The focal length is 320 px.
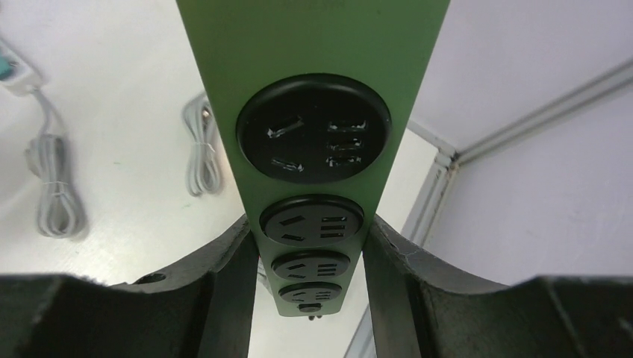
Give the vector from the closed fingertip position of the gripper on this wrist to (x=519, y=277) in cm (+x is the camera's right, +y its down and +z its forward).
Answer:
(27.5, 11.4, 27.8)

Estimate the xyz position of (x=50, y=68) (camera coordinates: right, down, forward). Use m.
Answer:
(-0.466, -0.197, 0.563)

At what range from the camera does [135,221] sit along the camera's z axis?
0.526 metres

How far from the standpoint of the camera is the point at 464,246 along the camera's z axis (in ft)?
1.891

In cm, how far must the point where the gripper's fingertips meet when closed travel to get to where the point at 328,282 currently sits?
3.6

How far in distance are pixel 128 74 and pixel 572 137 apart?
754 millimetres

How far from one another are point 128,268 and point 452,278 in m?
0.553

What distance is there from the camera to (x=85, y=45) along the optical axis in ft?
1.939

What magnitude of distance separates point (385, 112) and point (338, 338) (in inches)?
21.82

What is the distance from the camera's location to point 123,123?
0.567 meters

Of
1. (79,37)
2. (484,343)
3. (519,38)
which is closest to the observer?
(484,343)

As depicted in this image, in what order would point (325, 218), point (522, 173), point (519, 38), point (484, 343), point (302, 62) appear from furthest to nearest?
point (522, 173) → point (519, 38) → point (325, 218) → point (302, 62) → point (484, 343)

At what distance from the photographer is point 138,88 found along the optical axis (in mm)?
592

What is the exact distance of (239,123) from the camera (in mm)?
77

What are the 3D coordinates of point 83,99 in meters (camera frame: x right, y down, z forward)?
(-0.407, -0.142, 0.562)

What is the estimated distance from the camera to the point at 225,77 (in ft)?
0.229

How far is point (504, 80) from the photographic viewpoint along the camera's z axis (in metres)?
0.548

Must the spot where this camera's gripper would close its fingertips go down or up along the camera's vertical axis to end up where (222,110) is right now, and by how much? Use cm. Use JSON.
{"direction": "up", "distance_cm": 3.3}

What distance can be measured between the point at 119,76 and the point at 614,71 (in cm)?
79.3

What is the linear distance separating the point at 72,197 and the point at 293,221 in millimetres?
535

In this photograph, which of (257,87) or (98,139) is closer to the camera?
(257,87)

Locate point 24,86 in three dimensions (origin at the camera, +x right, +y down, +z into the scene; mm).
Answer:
(-488, -158, 538)

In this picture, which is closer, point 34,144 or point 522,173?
point 34,144

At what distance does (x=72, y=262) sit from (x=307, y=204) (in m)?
0.545

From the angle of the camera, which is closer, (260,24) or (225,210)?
(260,24)

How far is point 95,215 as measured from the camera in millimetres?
515

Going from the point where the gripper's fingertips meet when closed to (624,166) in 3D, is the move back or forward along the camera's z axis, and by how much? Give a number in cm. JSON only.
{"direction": "forward", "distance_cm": 22.8}
